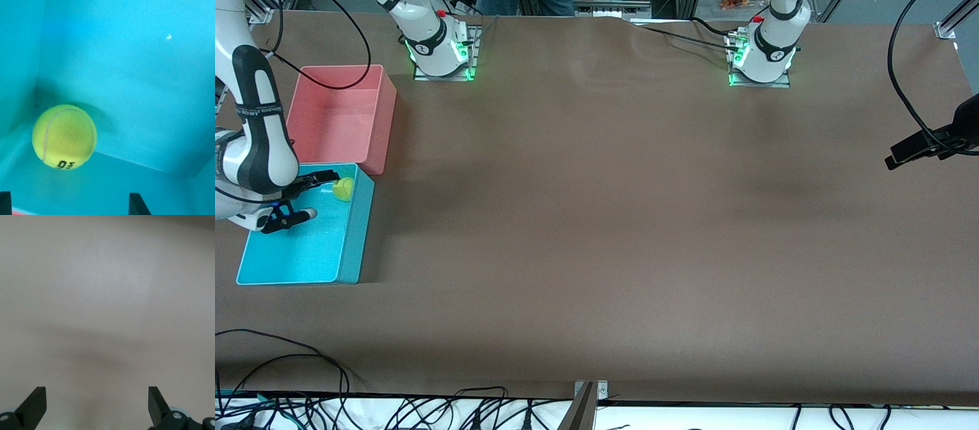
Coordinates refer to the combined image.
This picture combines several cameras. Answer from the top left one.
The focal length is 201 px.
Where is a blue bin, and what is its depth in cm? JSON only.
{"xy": [125, 66], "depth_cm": 18.8}
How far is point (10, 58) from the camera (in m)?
0.15
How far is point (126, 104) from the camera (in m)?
0.21
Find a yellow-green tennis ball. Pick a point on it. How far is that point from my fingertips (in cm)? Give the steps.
Where the fingertips would meet: pixel (72, 197), depth ≈ 16.4 cm
Yellow-green tennis ball: pixel (65, 136), depth ≈ 18.8 cm
Ahead = object depth − fingertip depth = 18.8 − 16.4 = 2.4 cm
Right of the fingertips ≈ -0.8 cm
Down from the fingertips ≈ -4.8 cm
Total distance = √(ahead² + right² + down²) = √(2.4² + (-0.8)² + (-4.8)²) = 5.4 cm
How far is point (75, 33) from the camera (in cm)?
17.6
